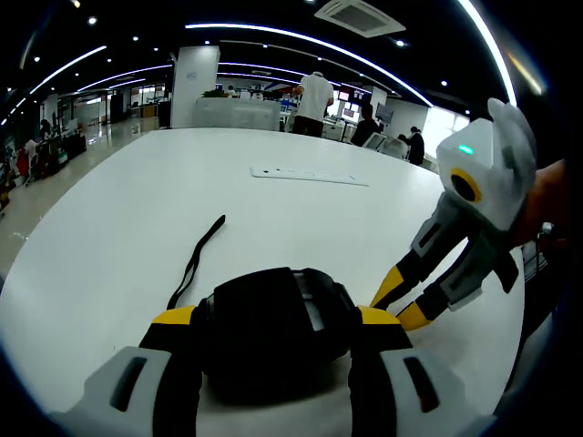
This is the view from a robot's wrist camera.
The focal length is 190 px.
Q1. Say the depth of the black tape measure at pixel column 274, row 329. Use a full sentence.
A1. The distance between the camera and the black tape measure at pixel column 274, row 329 comes out to 6.1 cm.

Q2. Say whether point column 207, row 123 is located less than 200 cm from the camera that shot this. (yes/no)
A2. yes

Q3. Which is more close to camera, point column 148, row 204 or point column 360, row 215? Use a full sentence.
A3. Of point column 148, row 204 and point column 360, row 215, the shallower in depth is point column 148, row 204.

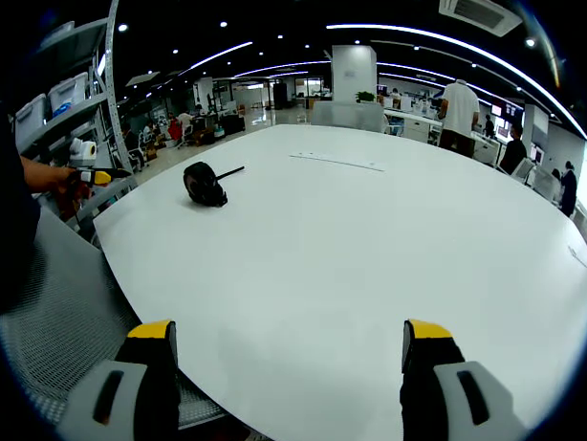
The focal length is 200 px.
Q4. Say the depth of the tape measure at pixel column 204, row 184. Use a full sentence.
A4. The distance between the camera and the tape measure at pixel column 204, row 184 comes out to 37.9 cm.

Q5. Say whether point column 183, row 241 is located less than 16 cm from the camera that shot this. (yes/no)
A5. no

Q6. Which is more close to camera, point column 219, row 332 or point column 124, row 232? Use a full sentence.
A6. Of point column 219, row 332 and point column 124, row 232, the shallower in depth is point column 219, row 332.

